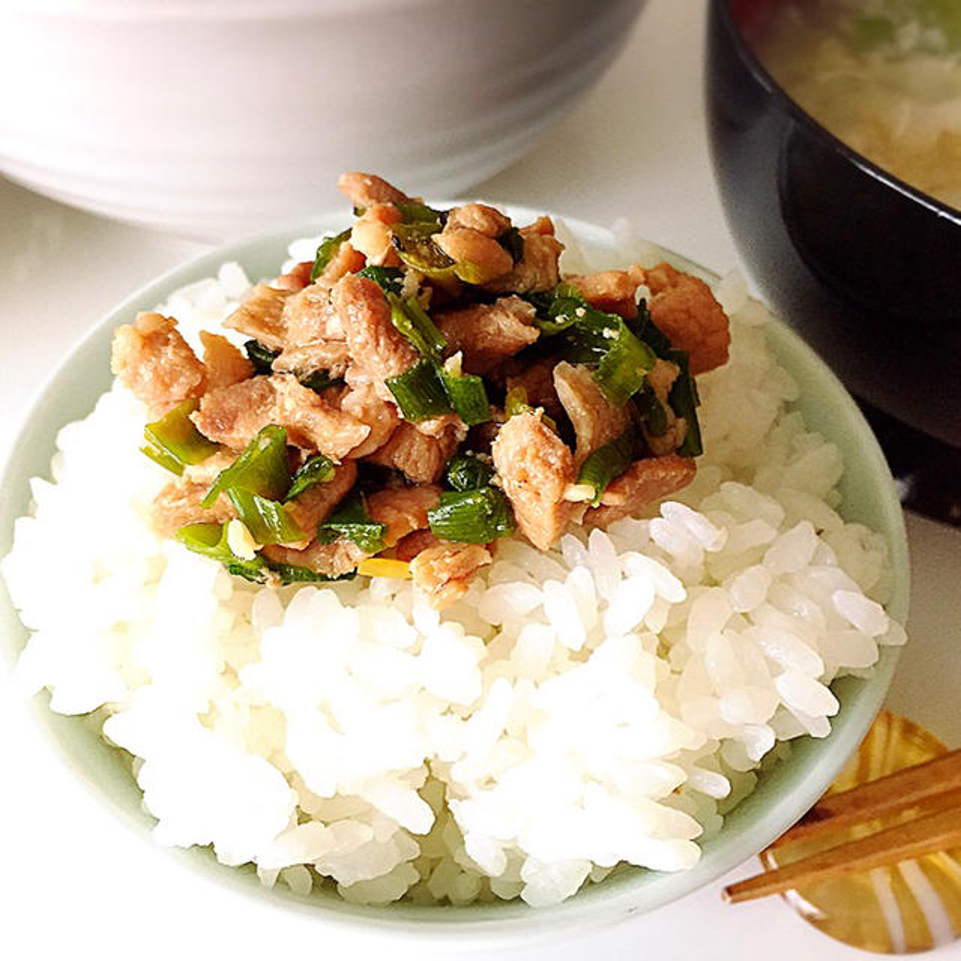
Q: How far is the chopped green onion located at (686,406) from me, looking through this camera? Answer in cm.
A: 24.6
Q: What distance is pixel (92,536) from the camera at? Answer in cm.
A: 24.7
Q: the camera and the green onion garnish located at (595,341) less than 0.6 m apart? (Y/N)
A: Y
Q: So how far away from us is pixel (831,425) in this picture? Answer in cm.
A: 26.2
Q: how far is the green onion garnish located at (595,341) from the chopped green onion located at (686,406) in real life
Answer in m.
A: 0.016
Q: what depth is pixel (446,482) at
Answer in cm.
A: 23.7
